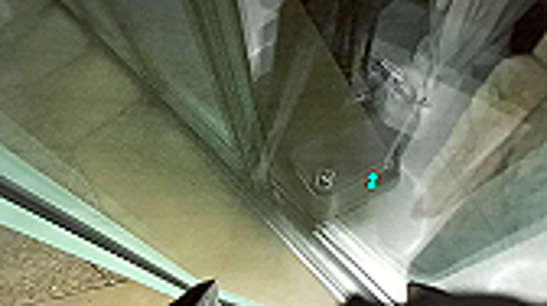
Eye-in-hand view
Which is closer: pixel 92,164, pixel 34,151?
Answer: pixel 34,151
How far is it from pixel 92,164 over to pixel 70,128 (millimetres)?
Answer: 38mm
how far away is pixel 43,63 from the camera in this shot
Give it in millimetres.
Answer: 217mm
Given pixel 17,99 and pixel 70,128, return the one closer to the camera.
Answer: pixel 17,99
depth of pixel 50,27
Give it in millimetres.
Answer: 235mm
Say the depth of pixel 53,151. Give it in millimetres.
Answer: 229mm
